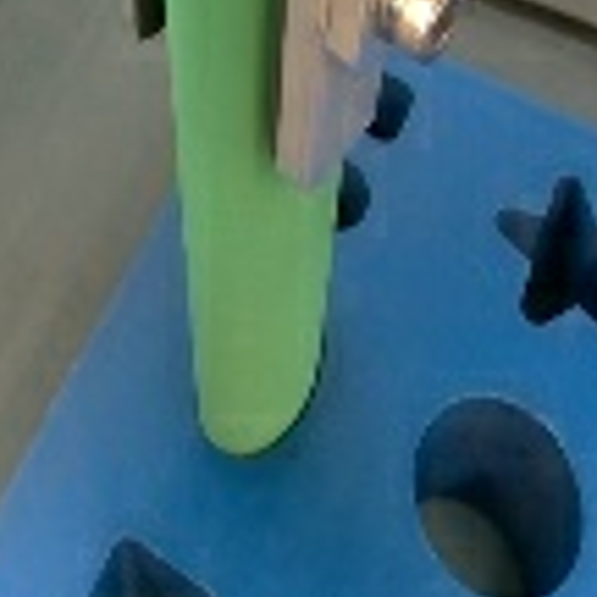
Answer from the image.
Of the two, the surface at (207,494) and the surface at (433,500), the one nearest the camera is the surface at (207,494).
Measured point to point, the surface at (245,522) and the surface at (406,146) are 11.0 cm apart.
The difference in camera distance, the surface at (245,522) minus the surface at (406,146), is -5.9 cm.
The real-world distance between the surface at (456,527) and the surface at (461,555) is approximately 0.7 cm.
